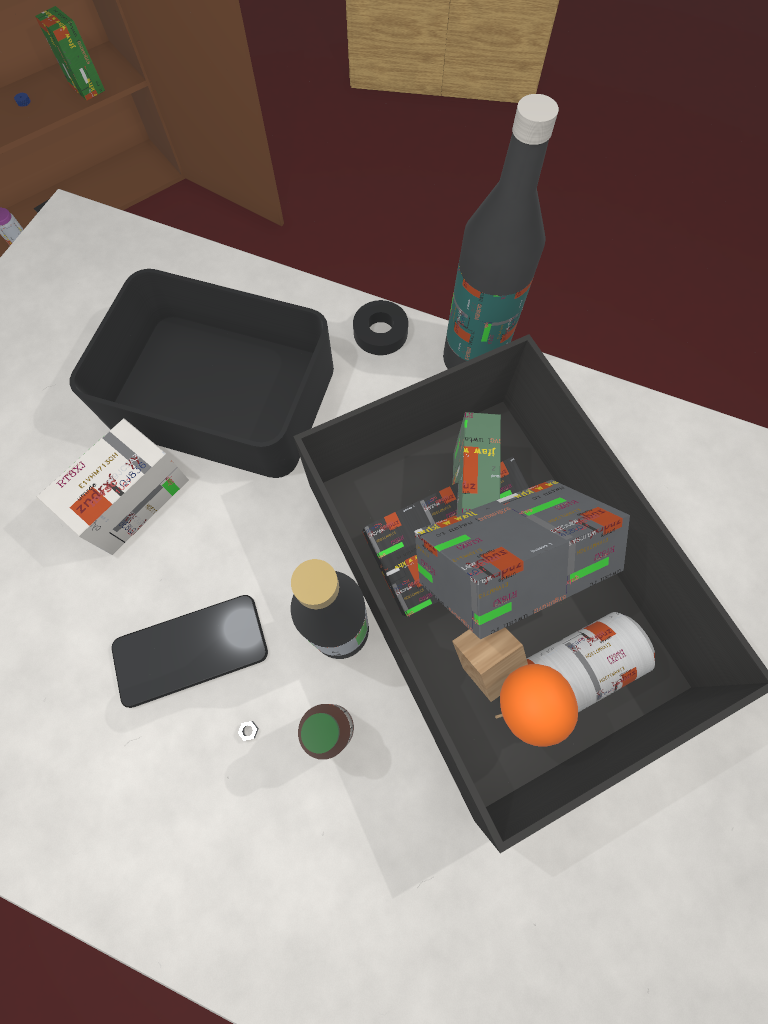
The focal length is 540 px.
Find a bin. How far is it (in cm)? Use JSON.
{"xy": [208, 370], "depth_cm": 66.9}
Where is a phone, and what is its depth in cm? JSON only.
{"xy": [188, 650], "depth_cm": 55.0}
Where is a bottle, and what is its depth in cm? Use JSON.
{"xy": [325, 730], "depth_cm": 43.4}
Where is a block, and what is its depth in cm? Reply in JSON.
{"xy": [490, 659], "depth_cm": 46.6}
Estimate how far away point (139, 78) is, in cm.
160.4
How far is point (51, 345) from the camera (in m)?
0.685
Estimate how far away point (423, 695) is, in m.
0.430
